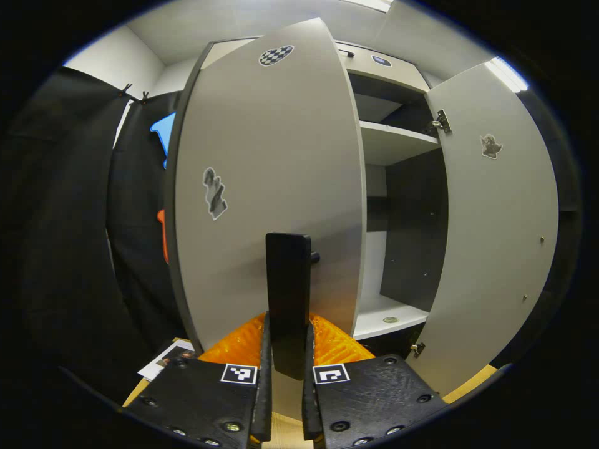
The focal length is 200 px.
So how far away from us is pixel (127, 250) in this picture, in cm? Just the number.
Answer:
56.6
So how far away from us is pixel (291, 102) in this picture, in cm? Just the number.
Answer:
14.8
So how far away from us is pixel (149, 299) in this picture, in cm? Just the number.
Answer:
59.1
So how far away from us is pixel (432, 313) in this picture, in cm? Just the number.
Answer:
31.4
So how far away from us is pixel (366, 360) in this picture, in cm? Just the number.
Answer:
6.3
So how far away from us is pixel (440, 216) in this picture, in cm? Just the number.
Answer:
33.7
